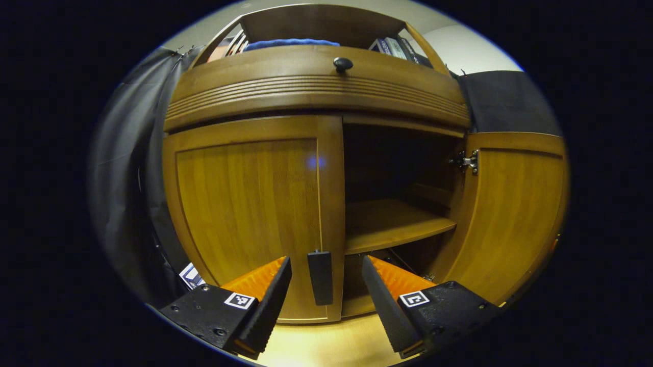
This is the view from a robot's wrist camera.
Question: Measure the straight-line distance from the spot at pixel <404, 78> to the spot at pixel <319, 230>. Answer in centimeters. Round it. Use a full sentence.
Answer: The actual distance between the spot at pixel <404, 78> and the spot at pixel <319, 230> is close to 29 centimeters.

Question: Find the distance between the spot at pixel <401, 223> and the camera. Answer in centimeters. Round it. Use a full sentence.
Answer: The spot at pixel <401, 223> appears at a camera distance of 30 centimeters.

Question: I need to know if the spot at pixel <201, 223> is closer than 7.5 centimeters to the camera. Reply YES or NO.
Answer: NO

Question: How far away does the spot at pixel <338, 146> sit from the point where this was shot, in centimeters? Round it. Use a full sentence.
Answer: From where the picture was taken, the spot at pixel <338, 146> is about 19 centimeters away.

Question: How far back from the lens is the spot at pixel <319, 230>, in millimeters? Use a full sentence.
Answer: The z-distance from the camera to the spot at pixel <319, 230> is 212 millimeters.

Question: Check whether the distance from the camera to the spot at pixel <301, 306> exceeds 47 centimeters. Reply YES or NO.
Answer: NO

